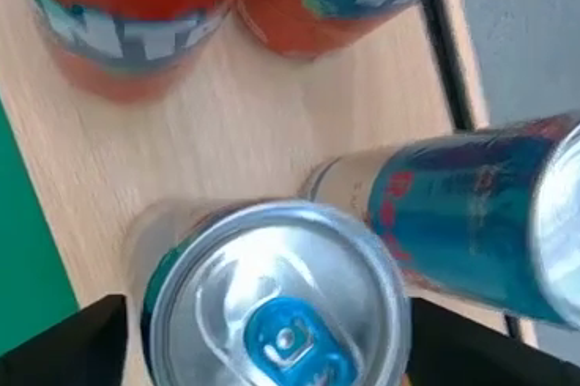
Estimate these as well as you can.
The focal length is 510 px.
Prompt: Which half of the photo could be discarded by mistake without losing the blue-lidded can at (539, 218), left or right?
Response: Left

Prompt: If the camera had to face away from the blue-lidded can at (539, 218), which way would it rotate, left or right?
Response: Left

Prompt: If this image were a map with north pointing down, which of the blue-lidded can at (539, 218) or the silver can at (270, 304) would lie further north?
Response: The silver can

